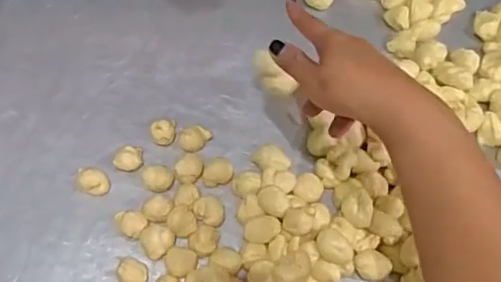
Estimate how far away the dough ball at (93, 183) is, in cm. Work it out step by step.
Endpoints: (75, 182), (110, 182)
Actual size: about 3.5 cm
Size in the image = 110 - 75 = 35 px
Focal length: about 520 px
Distance = focal length * actual size / size in the image = 520 * 3.5 / 35 = 52.0 cm
